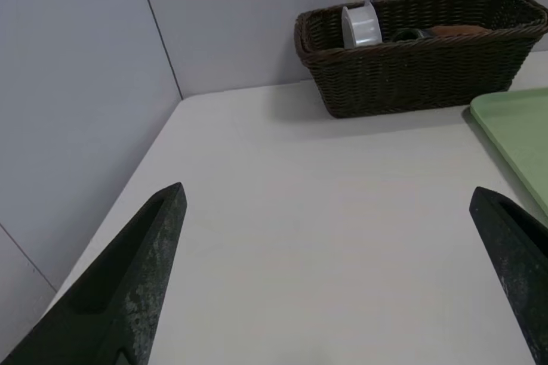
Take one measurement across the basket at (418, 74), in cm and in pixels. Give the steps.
Real size ≈ 26.2 cm
Edges: (304, 65), (541, 37)
Size in the image = √((541 − 304)² + (65 − 37)²) = 239 px
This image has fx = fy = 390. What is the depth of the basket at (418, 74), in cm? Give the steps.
Distance from the camera = focal length × real size / size in the image = 390 × 26.2 / 239 = 42.8 cm
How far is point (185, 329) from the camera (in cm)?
28.9
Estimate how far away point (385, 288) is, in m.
0.291
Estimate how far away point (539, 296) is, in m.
0.088
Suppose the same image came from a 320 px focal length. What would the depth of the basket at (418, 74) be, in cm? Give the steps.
Distance from the camera = focal length × real size / size in the image = 320 × 26.2 / 239 = 35.1 cm
